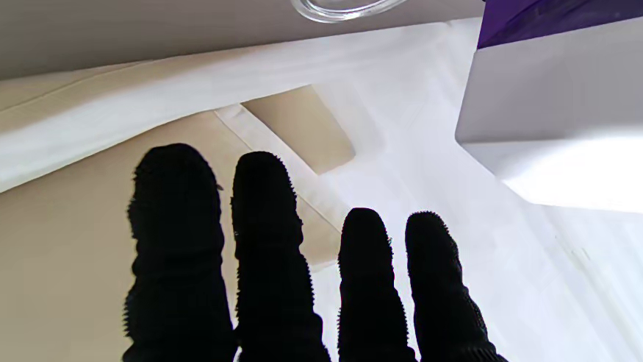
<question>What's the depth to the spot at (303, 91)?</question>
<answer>509 mm</answer>
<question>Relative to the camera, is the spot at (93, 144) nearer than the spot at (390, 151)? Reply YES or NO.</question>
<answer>YES</answer>
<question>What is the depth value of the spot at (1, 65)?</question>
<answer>382 mm</answer>
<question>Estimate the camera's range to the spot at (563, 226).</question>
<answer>562 mm</answer>
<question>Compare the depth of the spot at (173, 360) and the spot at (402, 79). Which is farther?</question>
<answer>The spot at (402, 79)</answer>
